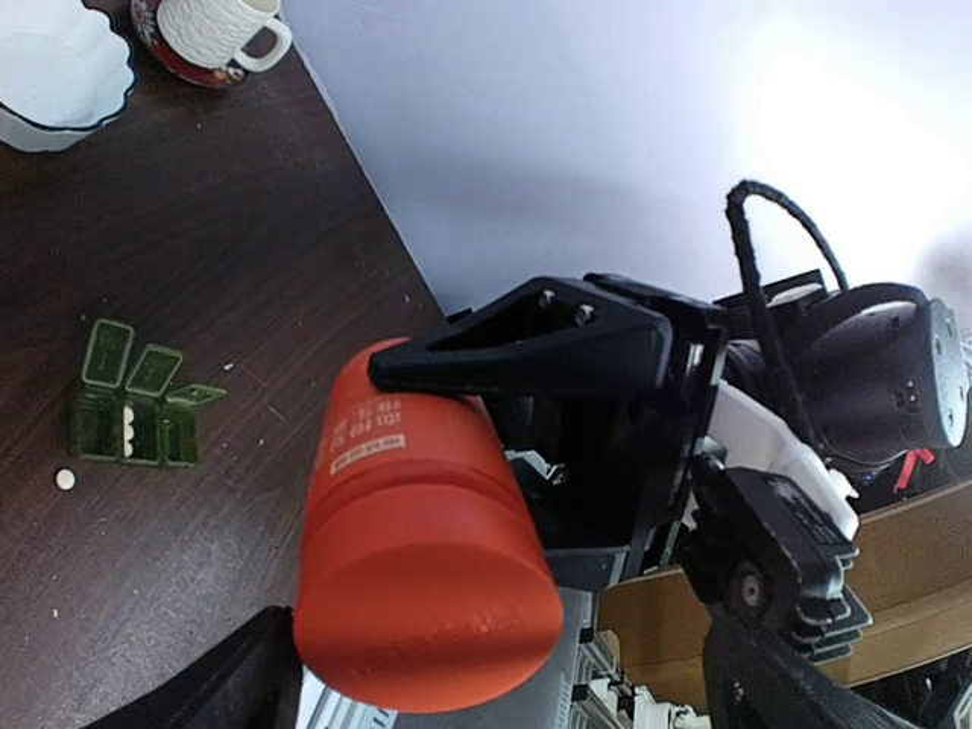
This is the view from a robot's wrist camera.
- In this image, would the small round white pill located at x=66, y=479 be right or left of the orange-red bottle?
a) right
b) left
- b
- Taking the small round white pill as the reference, is the orange-red bottle farther or closer from the camera's point of view?
a) closer
b) farther
- a
